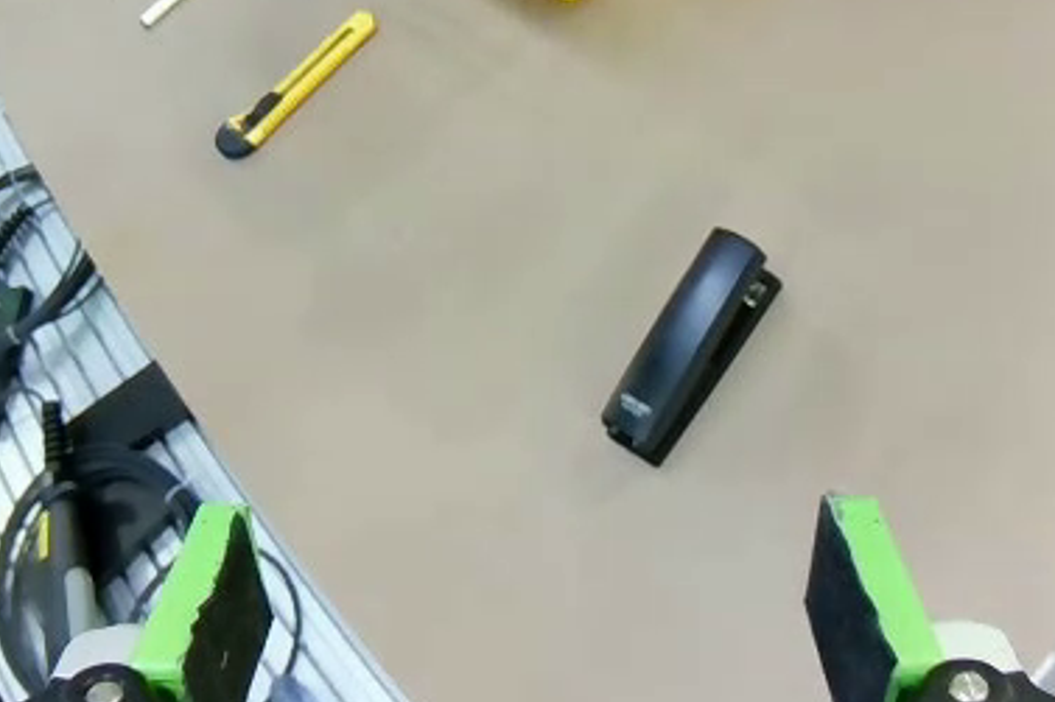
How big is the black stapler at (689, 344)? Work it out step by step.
True size ~ 11.5 cm
Edge pixels: (622, 445), (754, 248)
Size in the image = sqrt((754 - 622)**2 + (445 - 248)**2) = 237 px
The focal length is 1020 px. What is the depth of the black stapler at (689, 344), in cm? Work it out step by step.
Depth = focal length * true size / size in the image = 1020 * 11.5 / 237 = 49.5 cm
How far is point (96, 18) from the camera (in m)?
0.843
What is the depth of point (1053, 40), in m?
0.554
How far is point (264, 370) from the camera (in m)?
0.596
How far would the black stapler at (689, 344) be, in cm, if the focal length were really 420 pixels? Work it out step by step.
Depth = focal length * true size / size in the image = 420 * 11.5 / 237 = 20.4 cm
